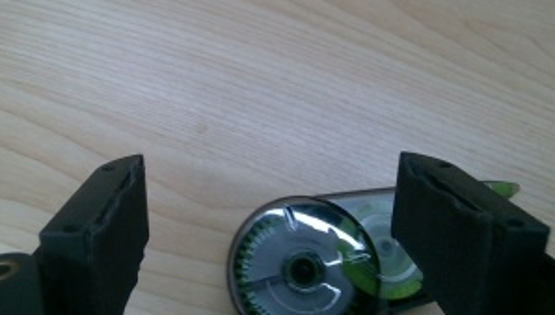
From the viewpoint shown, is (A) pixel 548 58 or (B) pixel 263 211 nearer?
(B) pixel 263 211

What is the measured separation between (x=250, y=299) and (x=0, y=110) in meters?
0.124

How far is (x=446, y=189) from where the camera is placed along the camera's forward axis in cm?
8.3

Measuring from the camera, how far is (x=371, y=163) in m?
0.158

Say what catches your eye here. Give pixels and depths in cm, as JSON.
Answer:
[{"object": "correction tape roller", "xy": [326, 273], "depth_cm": 12.8}]

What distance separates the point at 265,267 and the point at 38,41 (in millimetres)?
136

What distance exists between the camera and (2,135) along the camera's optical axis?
0.491 ft

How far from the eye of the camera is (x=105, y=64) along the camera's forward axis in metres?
0.163

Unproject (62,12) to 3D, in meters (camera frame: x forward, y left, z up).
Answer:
(0.171, 0.096, 0.065)

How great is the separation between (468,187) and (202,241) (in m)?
0.091

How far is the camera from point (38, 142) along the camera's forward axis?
0.491ft

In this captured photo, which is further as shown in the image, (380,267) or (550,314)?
(380,267)

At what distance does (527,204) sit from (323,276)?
3.33 inches

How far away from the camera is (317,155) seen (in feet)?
0.515

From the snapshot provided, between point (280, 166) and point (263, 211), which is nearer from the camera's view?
point (263, 211)

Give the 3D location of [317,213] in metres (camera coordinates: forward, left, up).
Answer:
(0.132, -0.012, -0.018)

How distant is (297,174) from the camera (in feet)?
0.505

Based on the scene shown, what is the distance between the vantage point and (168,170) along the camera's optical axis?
0.150 meters
